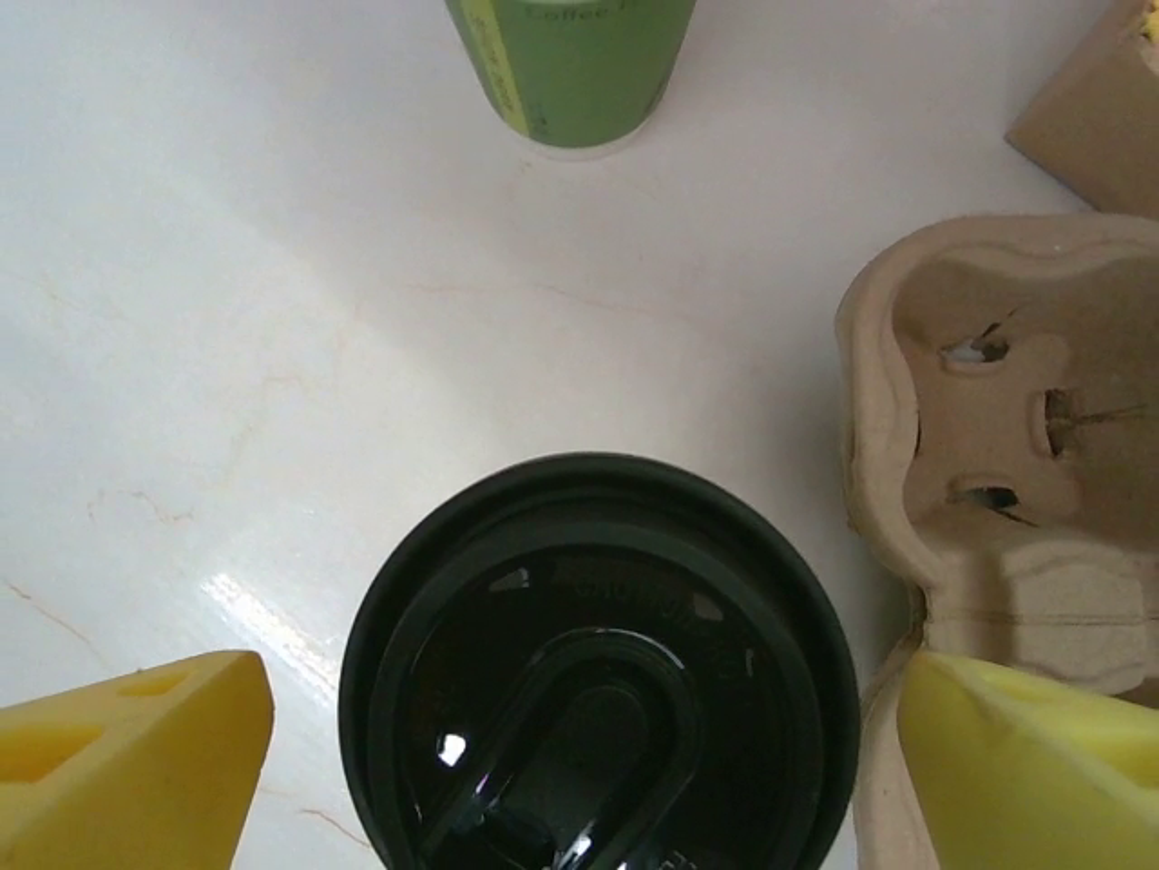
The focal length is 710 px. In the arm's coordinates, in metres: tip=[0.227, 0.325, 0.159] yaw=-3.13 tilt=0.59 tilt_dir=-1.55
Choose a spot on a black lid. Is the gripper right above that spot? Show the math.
Black lid: pixel (598, 673)
Going straight down, the gripper lands at: (586, 664)
Error right in the picture ~ 0.002 m
Error up in the picture ~ -0.002 m
Picture right, in the arm's axes = (cos(yaw), sin(yaw)) = (cos(-3.13), sin(-3.13)) = (-1.000, -0.012)
Picture up, in the arm's axes = (-sin(yaw), cos(yaw)) = (0.012, -1.000)
Move = error right * picture right + error up * picture up = 0.002 * (-1.000, -0.012) + (-0.002) * (0.012, -1.000) = (-0.002, 0.002) m
Target = tip + move = (0.227, 0.325) + (-0.002, 0.002) = (0.225, 0.327) m
Distance to move = sqrt((-0.002)**2 + 0.002**2) = 0.003 m
Lined up (within 0.02 m)? 0.003 < 0.02, so yes
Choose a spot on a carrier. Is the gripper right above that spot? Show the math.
Carrier: pixel (1015, 417)
Going straight down, the gripper lands at: (586, 664)
Error right in the picture ~ 0.136 m
Error up in the picture ~ 0.055 m
Picture right, in the arm's axes = (cos(yaw), sin(yaw)) = (cos(-3.13), sin(-3.13)) = (-1.000, -0.012)
Picture up, in the arm's axes = (-sin(yaw), cos(yaw)) = (0.012, -1.000)
Move = error right * picture right + error up * picture up = 0.136 * (-1.000, -0.012) + 0.055 * (0.012, -1.000) = (-0.135, -0.057) m
Target = tip + move = (0.227, 0.325) + (-0.135, -0.057) = (0.092, 0.268) m
Distance to move = sqrt((-0.135)**2 + (-0.057)**2) = 0.147 m
Lined up (within 0.02 m)? 0.147 >= 0.02, so no
